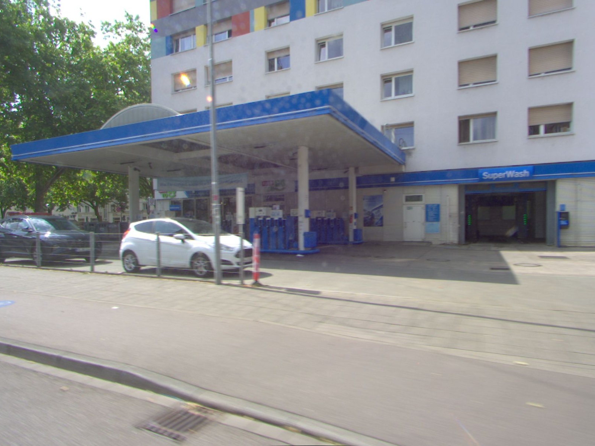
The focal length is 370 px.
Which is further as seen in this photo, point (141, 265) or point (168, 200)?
point (168, 200)

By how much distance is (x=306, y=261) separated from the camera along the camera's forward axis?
519 inches

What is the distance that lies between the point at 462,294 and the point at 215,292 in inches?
188

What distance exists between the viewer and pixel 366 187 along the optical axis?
21.2 metres

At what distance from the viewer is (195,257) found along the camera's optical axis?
9.00m

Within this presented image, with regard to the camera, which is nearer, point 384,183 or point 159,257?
point 159,257

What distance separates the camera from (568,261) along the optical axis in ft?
40.5

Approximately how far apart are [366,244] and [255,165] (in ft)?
25.9

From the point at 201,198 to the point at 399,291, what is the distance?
22.2m

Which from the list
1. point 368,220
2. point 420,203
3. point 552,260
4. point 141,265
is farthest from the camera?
point 368,220

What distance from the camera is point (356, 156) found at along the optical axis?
1739 cm

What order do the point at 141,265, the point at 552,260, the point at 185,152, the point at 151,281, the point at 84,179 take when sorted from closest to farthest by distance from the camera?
the point at 151,281, the point at 141,265, the point at 552,260, the point at 185,152, the point at 84,179

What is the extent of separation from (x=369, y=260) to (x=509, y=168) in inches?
389

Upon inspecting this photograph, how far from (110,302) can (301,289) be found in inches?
138

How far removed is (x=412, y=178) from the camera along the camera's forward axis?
19979mm

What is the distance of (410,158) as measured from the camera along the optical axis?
2008 cm

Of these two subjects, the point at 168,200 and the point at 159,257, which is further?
the point at 168,200

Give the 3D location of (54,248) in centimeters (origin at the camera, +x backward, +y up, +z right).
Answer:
(-1143, -75, -737)

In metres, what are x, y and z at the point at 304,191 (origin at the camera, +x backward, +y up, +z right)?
(-15.16, 1.27, 0.29)

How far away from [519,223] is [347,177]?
12518 millimetres

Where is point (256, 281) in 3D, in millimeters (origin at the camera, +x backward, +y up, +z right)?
(-7827, -1195, -875)

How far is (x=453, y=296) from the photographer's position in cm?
659

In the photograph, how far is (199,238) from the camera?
362 inches
